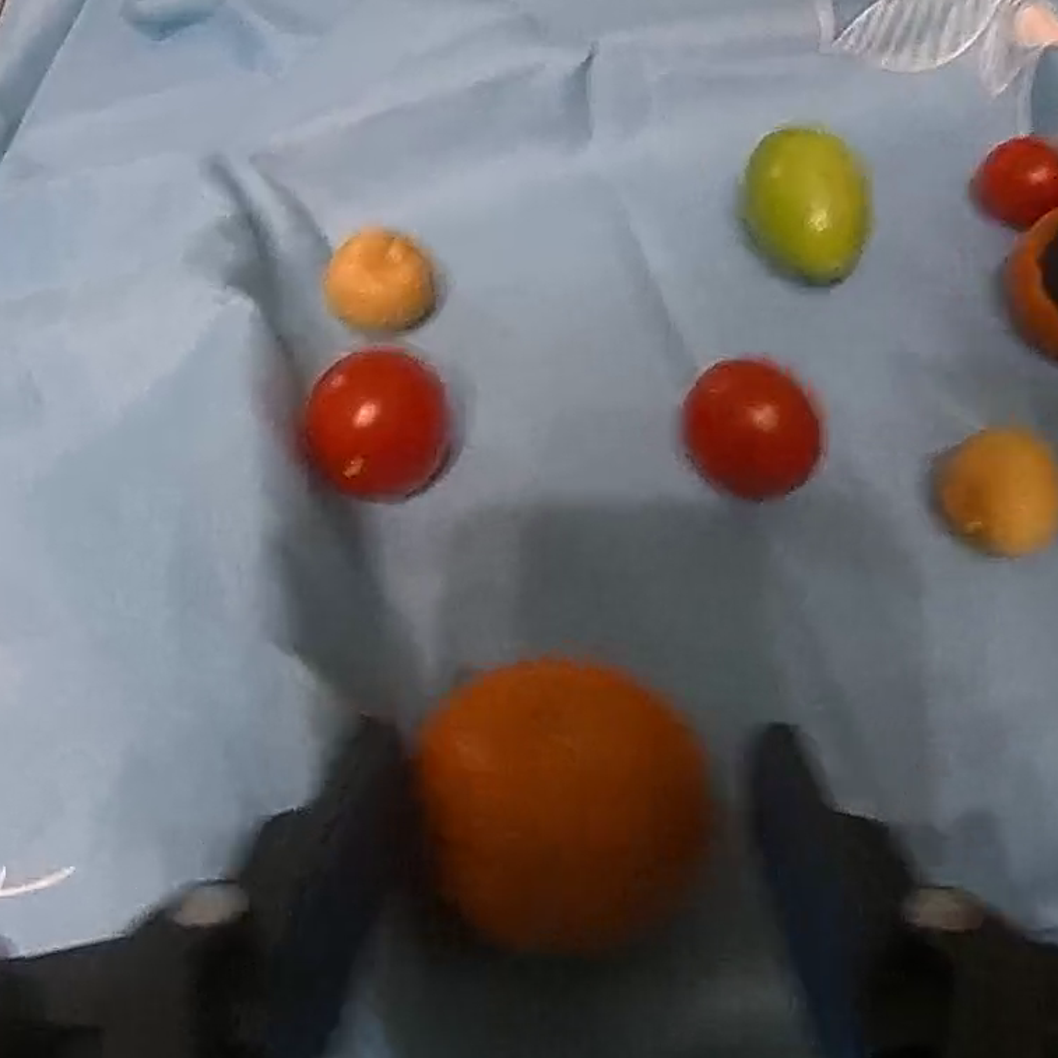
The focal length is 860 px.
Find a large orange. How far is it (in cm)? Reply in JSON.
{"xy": [565, 823], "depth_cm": 9.9}
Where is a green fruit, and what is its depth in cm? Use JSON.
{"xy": [804, 203], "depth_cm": 19.3}
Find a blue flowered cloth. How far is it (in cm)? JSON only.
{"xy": [584, 32], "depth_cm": 23.3}
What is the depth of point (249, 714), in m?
0.13
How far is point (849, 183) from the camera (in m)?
0.20
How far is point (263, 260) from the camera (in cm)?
19.6
